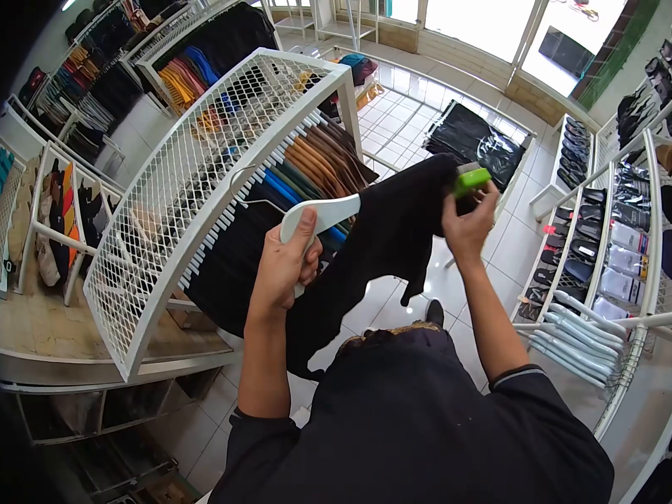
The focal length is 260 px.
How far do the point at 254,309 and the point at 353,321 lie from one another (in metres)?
1.19

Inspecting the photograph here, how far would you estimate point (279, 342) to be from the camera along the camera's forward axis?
33.4 cm

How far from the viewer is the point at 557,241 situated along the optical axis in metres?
0.99

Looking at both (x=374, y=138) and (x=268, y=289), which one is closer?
(x=268, y=289)

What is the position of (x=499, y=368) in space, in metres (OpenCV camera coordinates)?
(0.253, 0.189, 0.321)

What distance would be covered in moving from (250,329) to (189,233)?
0.956 feet

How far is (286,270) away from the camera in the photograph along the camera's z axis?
293mm

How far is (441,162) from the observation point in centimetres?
34.2

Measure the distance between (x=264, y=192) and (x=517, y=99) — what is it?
89.87 inches

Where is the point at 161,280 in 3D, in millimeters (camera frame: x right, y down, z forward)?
(-380, 61, 465)

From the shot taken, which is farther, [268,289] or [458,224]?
[458,224]

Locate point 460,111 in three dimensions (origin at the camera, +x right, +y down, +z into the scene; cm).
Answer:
(56.0, -66.5, 98.1)

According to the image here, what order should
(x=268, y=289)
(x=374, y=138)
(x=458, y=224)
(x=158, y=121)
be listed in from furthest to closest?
(x=158, y=121) → (x=374, y=138) → (x=458, y=224) → (x=268, y=289)

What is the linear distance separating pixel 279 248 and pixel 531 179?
1.89 meters

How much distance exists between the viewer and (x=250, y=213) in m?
0.69

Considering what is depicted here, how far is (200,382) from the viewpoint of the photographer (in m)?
1.26

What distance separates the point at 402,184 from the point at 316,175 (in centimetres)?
45.2

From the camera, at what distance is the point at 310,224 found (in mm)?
303

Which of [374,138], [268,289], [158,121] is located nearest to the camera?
[268,289]

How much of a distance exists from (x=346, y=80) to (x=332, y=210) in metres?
0.46

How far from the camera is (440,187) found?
1.284 feet

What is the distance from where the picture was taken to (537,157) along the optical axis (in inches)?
57.99
